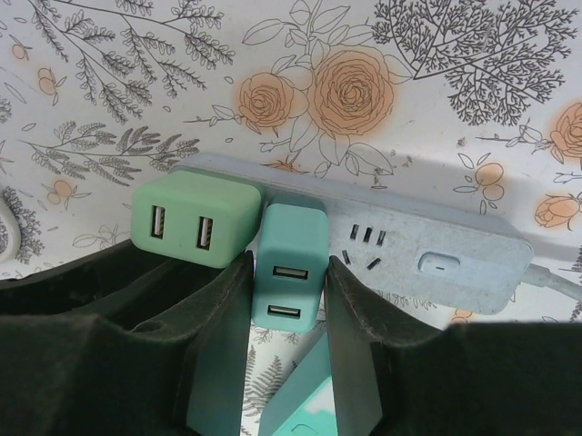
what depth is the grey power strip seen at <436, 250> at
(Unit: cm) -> 16.3 centimeters
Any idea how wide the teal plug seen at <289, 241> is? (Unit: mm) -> 25 millimeters
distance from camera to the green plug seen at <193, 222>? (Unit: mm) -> 127 millimeters
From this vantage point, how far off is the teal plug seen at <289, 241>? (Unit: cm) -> 12.8 centimeters
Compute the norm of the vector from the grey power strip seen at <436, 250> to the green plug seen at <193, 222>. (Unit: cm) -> 10.8 centimeters
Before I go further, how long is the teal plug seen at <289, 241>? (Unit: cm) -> 5.1 centimeters
